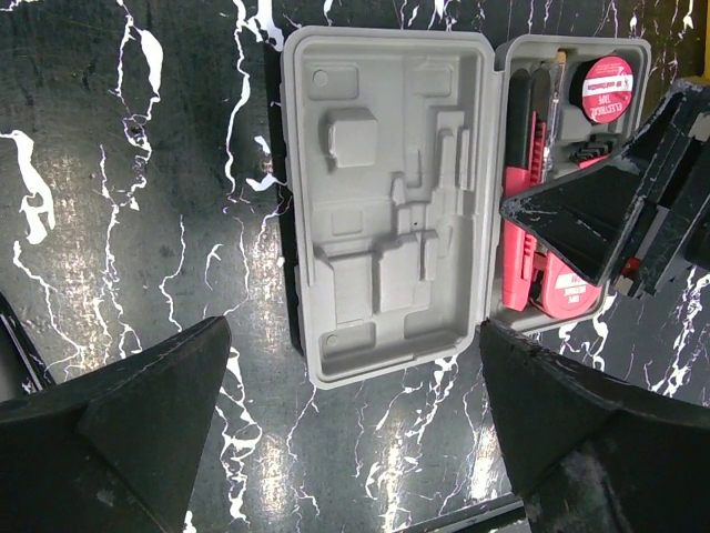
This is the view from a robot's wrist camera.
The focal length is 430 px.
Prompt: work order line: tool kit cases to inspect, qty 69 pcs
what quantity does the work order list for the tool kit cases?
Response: 69 pcs

Prompt: Which is farther from the spot the photo was taken from, point (174, 481) or point (432, 292)?
Response: point (432, 292)

Prompt: Camera-to-case seen at (377, 221) range in inches?
Response: 10.5

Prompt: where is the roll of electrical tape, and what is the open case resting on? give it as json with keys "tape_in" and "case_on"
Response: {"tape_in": "the right half of the open grey case", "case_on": "a black surface with white marble-like veins"}

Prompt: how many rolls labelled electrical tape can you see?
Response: just one

Prompt: Which of point (605, 144) and point (184, 385) is at the front, depth-wise?
Response: point (184, 385)

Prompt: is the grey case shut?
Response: no, it's open

Prompt: Of point (19, 77) and point (219, 448), which has the smaller depth?
Response: point (19, 77)

